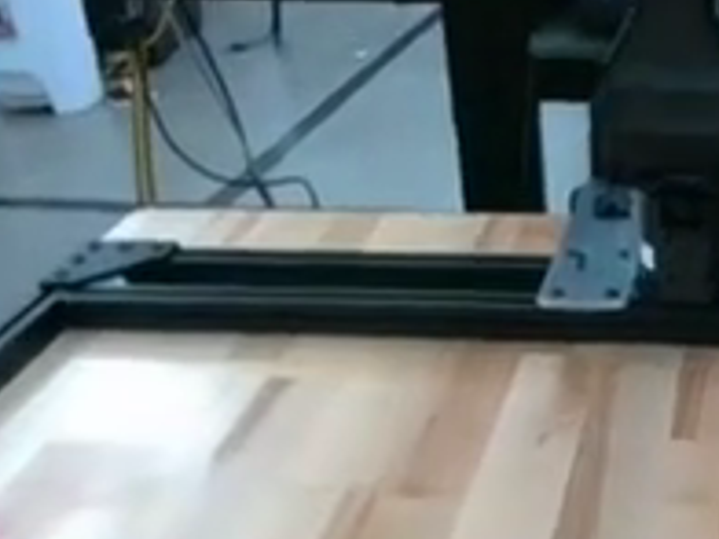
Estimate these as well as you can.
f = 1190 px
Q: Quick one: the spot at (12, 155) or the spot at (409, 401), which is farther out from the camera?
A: The spot at (12, 155)
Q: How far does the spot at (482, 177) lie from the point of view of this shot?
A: 110 cm
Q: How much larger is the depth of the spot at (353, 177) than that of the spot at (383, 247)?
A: 250 cm
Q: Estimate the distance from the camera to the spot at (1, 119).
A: 433 cm
